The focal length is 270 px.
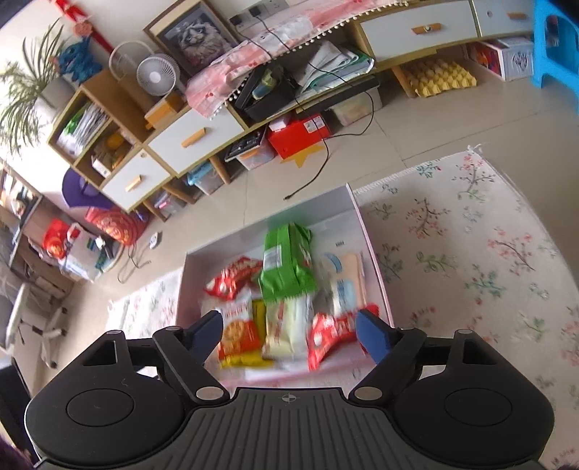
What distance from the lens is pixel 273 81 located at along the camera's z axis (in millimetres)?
761

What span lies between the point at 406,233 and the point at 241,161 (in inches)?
36.95

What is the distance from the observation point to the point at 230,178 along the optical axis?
3.816 ft

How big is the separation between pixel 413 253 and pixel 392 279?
1.41 inches

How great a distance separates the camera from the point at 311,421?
4.8 cm

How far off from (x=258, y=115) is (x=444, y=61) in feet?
2.854

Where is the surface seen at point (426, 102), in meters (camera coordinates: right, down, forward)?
(0.515, -0.555, 0.815)

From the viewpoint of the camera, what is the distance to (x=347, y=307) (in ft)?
0.782

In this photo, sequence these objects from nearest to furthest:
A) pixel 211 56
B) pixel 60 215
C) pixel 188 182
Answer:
pixel 211 56 < pixel 188 182 < pixel 60 215

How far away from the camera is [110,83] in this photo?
0.767 m

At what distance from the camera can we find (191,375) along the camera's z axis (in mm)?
64

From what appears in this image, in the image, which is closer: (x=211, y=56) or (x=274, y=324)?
(x=274, y=324)

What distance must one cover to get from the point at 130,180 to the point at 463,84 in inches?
57.48

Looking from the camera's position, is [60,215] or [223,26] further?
[60,215]

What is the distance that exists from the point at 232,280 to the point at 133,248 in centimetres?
134.0

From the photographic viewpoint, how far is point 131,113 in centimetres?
86.5

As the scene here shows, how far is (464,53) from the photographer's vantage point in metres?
0.816

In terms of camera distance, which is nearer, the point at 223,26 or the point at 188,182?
the point at 223,26

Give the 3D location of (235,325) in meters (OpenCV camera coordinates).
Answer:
(-0.058, 0.081, 0.276)

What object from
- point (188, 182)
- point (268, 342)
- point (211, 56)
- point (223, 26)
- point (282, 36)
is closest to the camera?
point (268, 342)

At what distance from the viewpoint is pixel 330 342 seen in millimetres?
208

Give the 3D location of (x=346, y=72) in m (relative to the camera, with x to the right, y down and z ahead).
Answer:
(0.187, -0.585, 0.738)

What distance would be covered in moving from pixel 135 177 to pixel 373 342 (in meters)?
1.223
